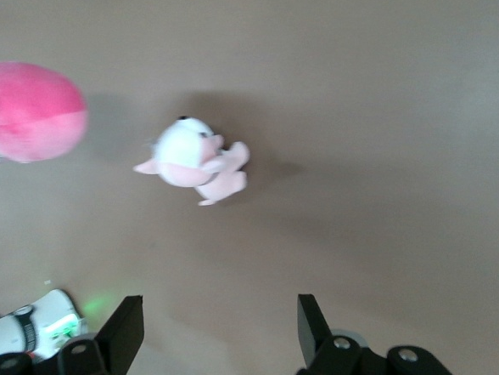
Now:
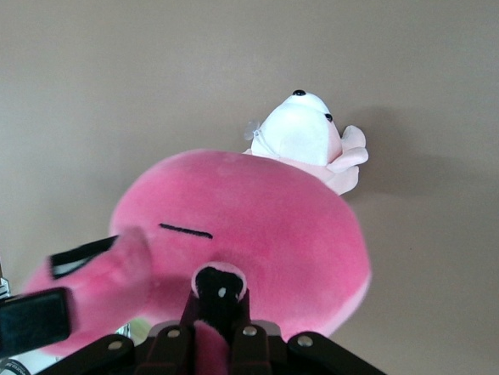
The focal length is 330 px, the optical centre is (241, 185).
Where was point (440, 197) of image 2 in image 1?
[299, 194]
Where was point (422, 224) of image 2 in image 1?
[289, 214]
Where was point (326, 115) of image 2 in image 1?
[201, 133]
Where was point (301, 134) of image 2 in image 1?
[180, 146]
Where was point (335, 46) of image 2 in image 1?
[225, 83]
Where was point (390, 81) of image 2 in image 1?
[261, 109]
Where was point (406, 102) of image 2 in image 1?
[271, 124]
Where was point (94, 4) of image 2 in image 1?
[57, 45]
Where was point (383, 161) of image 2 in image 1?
[261, 168]
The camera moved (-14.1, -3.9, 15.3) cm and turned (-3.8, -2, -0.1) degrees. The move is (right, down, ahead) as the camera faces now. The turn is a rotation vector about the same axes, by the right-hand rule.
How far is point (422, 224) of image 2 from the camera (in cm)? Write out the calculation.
In image 1: (289, 214)
Lens distortion: small
With the camera's turn undone = (289, 214) rotated by (3.8, 2, 0.1) degrees = (301, 192)
Shift in x = 301 - 422 = -121 px
Pixels from centre = 301 - 241 = 60 px
Depth = (focal length * move right - pixels from centre * move ahead) / shift = (330 * (-14.1) - 60 * 15.3) / (-121) = (-4653 - 918) / (-121) = -5571 / (-121) = 46.0 cm
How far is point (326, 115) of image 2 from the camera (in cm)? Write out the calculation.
In image 1: (201, 133)
Lens distortion: small
With the camera's turn undone = (201, 133) rotated by (3.8, 2, 0.1) degrees = (212, 110)
Shift in x = 212 - 326 = -114 px
Pixels from centre = 212 - 241 = -29 px
Depth = (focal length * move right - pixels from centre * move ahead) / shift = (330 * (-14.1) - (-29) * 15.3) / (-114) = (-4653 - (-443.7)) / (-114) = -4209.3 / (-114) = 36.9 cm
